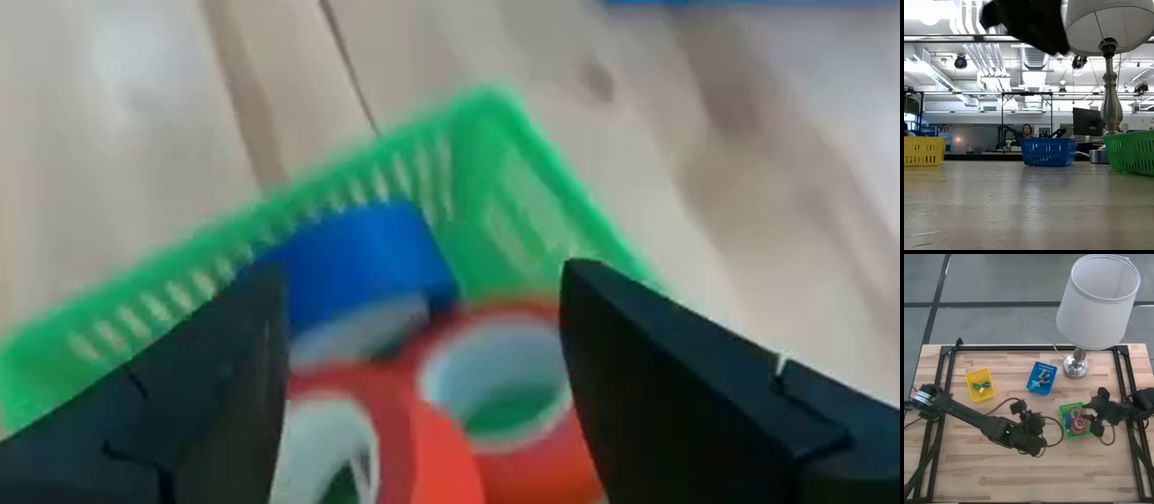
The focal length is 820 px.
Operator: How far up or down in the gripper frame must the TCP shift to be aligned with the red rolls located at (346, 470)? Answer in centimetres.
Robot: Move 8.0 centimetres down.
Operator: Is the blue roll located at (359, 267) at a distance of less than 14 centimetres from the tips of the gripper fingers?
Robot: Yes.
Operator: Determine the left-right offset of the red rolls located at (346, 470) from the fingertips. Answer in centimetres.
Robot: 1.5 centimetres left.
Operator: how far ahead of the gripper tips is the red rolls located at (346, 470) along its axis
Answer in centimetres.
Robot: That'd be 6.0 centimetres.
